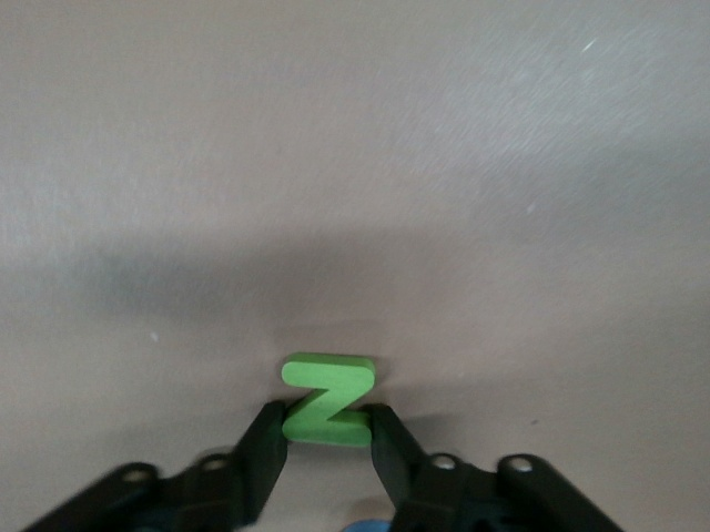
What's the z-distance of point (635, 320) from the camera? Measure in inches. Around 5.8 inches
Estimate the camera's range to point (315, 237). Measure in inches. Around 5.8 inches
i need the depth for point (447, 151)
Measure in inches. Around 5.5 inches
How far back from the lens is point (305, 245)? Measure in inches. Around 5.8 inches
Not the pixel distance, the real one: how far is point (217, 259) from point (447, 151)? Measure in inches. Around 3.4 inches
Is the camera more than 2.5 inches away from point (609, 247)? Yes
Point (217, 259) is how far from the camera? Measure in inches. Around 5.9 inches
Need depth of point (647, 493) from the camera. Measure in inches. Around 6.1 inches
